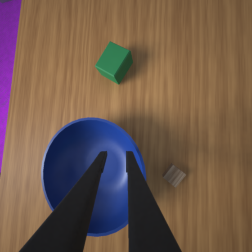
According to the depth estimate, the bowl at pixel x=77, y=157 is 15.8 centimeters from the camera.
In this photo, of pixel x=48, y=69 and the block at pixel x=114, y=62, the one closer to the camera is the block at pixel x=114, y=62.
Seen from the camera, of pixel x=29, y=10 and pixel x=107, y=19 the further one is pixel x=29, y=10.
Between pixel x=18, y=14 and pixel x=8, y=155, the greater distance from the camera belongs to pixel x=18, y=14.
